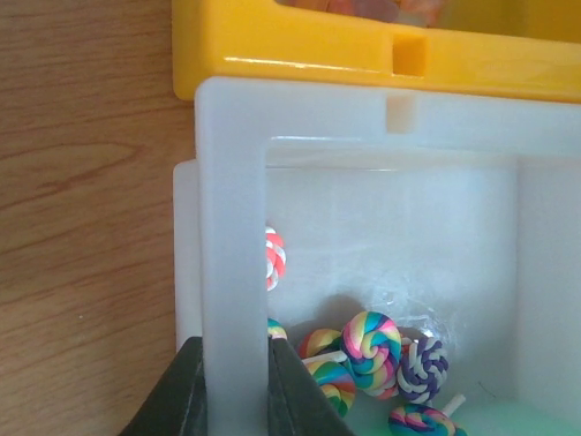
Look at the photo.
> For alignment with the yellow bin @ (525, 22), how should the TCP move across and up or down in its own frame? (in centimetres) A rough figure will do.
Right: 12 cm, up: 6 cm
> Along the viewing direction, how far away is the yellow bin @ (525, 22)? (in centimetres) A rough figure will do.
18 cm
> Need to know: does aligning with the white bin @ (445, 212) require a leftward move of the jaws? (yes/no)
No
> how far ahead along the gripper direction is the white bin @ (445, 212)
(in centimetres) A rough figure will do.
9 cm
